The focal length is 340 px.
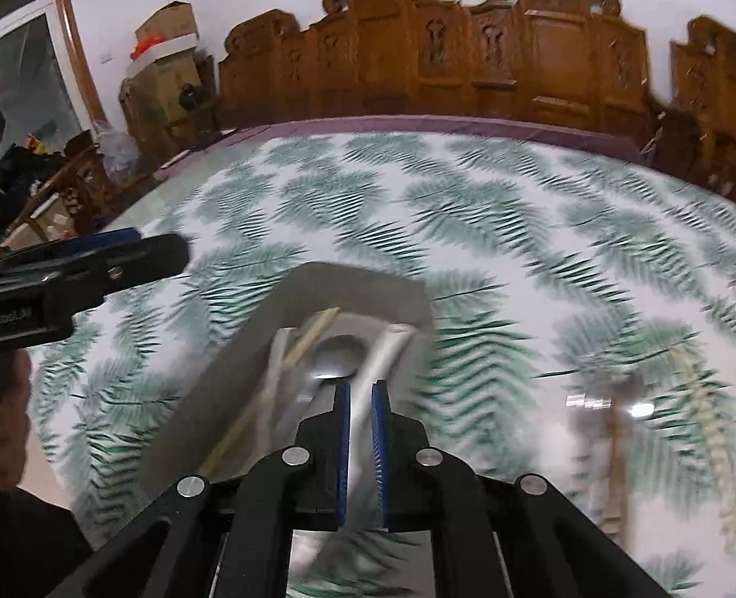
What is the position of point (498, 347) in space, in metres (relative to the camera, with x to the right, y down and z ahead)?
(0.099, 0.036, 0.240)

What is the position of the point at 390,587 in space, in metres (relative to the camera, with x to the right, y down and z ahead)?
(0.014, 0.157, 0.133)

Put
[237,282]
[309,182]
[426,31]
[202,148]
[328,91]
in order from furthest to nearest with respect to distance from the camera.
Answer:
[202,148] > [328,91] > [426,31] > [309,182] > [237,282]

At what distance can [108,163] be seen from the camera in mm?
1319

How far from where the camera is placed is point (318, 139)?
0.718 m

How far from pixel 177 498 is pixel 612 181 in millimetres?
602

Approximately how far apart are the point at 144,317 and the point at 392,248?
306 millimetres

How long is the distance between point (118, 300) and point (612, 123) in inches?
55.85

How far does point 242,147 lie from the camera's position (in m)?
0.832

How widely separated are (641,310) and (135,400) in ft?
1.573

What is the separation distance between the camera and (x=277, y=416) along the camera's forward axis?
22.5 cm

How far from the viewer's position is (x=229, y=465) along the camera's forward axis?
7.84 inches

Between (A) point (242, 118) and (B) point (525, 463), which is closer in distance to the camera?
(B) point (525, 463)

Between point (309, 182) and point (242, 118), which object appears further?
point (242, 118)

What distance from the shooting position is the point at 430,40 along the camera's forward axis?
1000 mm

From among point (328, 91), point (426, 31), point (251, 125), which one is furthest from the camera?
point (251, 125)

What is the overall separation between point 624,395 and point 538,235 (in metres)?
0.206

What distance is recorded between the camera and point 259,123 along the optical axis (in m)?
1.577

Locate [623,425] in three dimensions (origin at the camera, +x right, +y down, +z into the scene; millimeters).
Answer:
(174, 83, 166)

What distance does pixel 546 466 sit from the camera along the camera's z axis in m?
0.168

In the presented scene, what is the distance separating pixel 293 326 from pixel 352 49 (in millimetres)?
1407

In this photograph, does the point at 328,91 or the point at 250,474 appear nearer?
the point at 250,474

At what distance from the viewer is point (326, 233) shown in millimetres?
395
